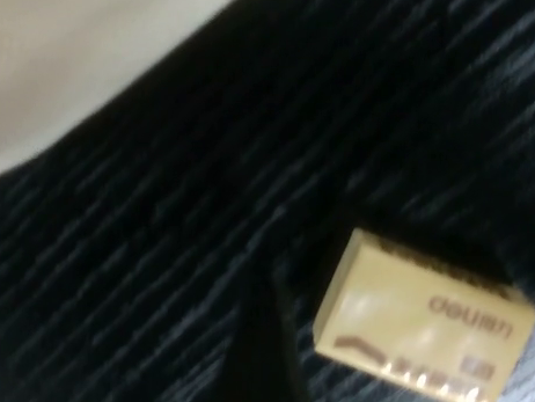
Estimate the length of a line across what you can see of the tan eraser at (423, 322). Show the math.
Actual size ≈ 2.3 cm
Edges: (400, 385), (446, 264)
Size in pixels = sqrt((446 - 400)^2 + (385 - 264)^2) = 129 px
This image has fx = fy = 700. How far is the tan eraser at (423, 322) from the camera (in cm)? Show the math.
Distance = focal length * actual size / size in pixels = 700 * 2.3 / 129 = 12.5 cm
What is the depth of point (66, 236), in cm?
14.2
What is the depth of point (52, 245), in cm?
14.3
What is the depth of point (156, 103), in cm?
13.5
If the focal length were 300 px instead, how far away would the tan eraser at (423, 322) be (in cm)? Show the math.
Distance = focal length * actual size / size in pixels = 300 * 2.3 / 129 = 5.3 cm
